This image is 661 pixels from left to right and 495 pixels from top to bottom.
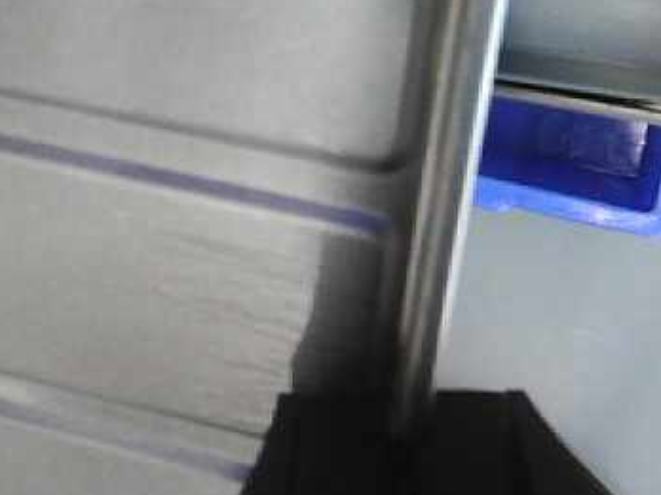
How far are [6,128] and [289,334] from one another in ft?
0.171

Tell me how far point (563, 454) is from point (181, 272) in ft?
0.216

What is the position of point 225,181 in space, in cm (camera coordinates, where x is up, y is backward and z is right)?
(1.0, -13.5, -1.5)

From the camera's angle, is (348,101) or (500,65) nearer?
(348,101)

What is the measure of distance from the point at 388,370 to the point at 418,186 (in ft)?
0.082

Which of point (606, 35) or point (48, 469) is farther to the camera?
point (606, 35)

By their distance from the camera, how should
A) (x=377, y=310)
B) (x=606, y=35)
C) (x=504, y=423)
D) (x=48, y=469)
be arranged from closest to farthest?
(x=504, y=423) < (x=377, y=310) < (x=48, y=469) < (x=606, y=35)

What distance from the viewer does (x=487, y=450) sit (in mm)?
101

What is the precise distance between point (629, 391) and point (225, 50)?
3.205ft

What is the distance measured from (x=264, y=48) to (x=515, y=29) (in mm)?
165

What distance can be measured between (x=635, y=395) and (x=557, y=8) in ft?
2.726

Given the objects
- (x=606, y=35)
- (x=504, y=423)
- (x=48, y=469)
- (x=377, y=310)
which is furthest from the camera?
(x=606, y=35)

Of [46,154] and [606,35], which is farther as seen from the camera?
[606,35]

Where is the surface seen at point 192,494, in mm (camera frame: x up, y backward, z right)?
(-39, -153, -22)

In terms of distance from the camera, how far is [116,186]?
0.141 m

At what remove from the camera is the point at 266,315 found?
0.137 m

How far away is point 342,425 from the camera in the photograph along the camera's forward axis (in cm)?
10.7

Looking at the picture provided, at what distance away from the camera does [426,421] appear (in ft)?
0.355

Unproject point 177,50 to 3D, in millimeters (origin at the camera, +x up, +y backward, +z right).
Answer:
(28, -131, -21)

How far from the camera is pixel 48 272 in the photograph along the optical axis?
0.148m

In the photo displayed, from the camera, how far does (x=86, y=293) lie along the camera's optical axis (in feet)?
0.483

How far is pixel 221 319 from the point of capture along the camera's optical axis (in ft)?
0.461

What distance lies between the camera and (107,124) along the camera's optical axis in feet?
0.452
